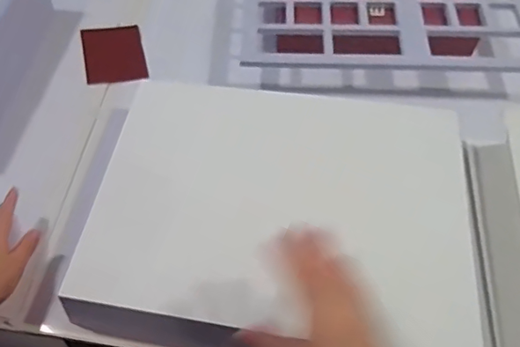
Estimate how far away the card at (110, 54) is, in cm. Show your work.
Edges: (83, 59), (143, 50)
Real span ≈ 10.3 cm
Span in the image = √((143 − 83)² + (59 − 50)²) = 61 px
Focal length ≈ 510 px
Distance = focal length × real span / span in the image = 510 × 10.3 / 61 = 86.1 cm
